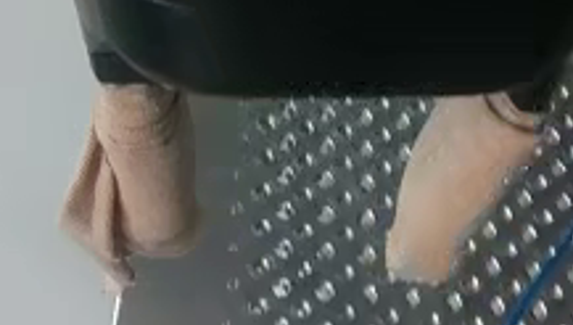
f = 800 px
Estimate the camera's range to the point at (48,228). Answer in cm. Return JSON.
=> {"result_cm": 36.8}
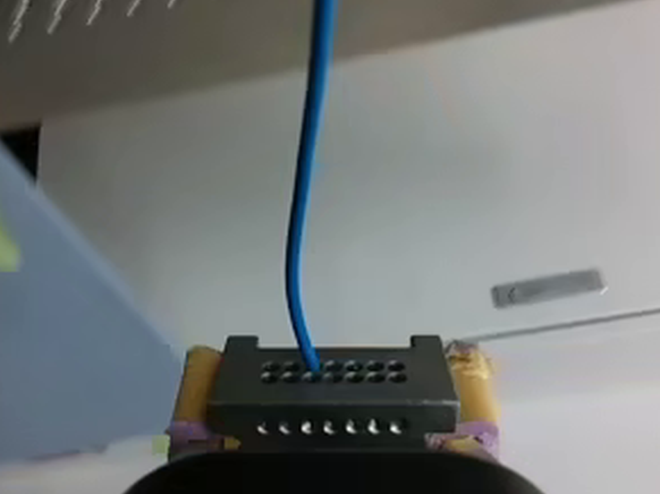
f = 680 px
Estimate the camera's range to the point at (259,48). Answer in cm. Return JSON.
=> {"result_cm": 34.0}
